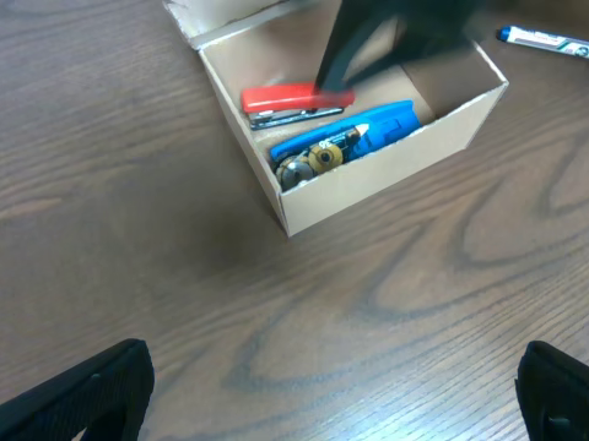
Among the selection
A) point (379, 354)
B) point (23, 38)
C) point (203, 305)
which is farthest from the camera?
point (23, 38)

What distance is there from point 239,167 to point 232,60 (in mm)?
96

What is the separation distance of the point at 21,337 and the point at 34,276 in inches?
1.98

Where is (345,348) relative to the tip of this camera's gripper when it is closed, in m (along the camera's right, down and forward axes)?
(0.033, 0.070, 0.225)

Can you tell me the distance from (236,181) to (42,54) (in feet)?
0.85

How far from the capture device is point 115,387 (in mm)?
85

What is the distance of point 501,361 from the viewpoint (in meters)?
0.31

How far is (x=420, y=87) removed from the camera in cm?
39.0

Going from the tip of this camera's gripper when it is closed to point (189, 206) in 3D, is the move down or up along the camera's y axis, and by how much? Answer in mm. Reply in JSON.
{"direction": "up", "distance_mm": 47}

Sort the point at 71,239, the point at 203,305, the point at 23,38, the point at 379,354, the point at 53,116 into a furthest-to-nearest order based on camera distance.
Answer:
the point at 23,38, the point at 53,116, the point at 71,239, the point at 203,305, the point at 379,354

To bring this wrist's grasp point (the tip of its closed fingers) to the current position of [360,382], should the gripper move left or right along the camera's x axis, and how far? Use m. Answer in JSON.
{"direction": "right", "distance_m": 0.044}

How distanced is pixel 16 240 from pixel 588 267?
50.3 centimetres

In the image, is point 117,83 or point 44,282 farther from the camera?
point 117,83

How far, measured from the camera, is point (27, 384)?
0.33m

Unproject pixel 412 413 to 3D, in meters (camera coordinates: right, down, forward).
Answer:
(0.092, 0.150, 0.300)

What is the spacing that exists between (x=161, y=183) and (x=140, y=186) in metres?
0.02

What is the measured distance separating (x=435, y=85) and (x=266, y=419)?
12.75 inches

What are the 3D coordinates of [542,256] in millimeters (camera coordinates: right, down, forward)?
(219, 32, 331)

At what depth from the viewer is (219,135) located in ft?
1.29

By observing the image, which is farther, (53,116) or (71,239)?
(53,116)

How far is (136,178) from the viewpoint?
1.259ft

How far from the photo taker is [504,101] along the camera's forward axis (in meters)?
0.39

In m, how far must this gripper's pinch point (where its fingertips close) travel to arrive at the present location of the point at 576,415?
0.05

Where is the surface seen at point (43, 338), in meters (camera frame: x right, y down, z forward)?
(-0.202, 0.096, 0.341)

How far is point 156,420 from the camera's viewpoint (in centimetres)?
31.3

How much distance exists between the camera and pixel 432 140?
0.31 metres
